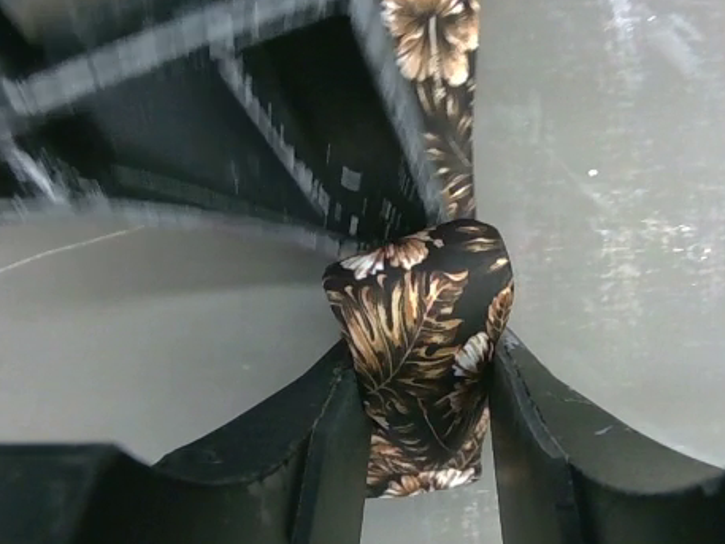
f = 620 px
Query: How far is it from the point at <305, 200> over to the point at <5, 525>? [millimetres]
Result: Somewhere around 98 mm.
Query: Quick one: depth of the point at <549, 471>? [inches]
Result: 2.5 in or so.
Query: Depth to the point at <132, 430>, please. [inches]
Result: Roughly 7.8 in.
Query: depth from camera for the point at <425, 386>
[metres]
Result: About 0.129 m from the camera.
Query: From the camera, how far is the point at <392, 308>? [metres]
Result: Around 0.120 m.
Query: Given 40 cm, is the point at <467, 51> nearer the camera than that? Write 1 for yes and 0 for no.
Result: 1
